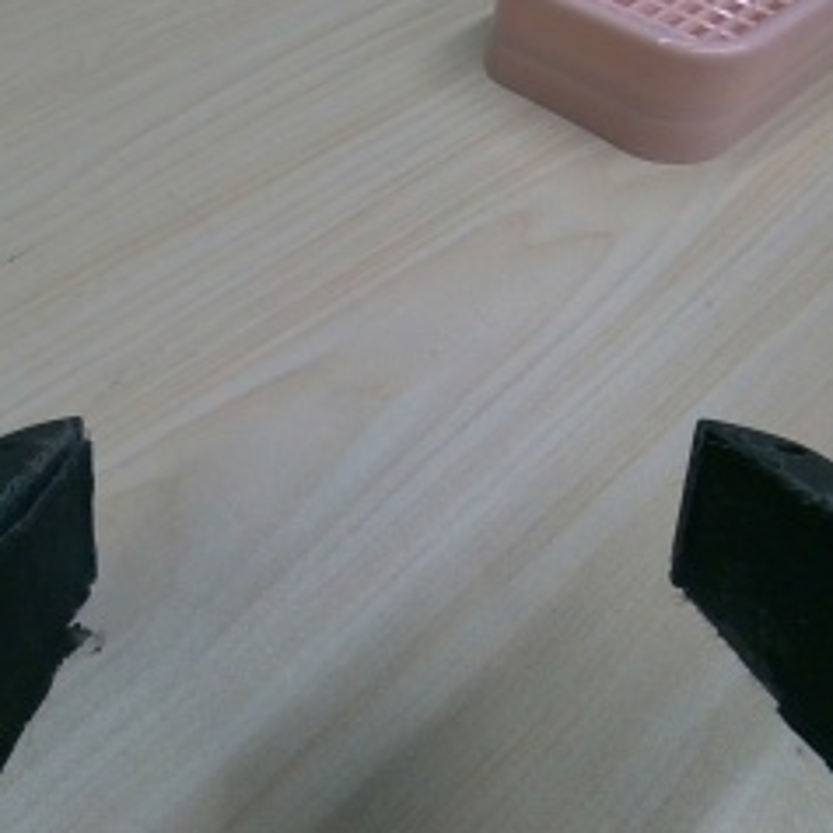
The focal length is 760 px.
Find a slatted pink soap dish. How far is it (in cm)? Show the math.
Pixel: (666, 68)
Edge pixels: (495, 77), (817, 77)
Apparent span = 817 - 495 = 322 px
Real span ≈ 9.6 cm
Distance = focal length · real span / apparent span = 760 · 9.6 / 322 = 22.7 cm
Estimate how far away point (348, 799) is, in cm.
13.4
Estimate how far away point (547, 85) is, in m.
0.237
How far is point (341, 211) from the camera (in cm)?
22.0
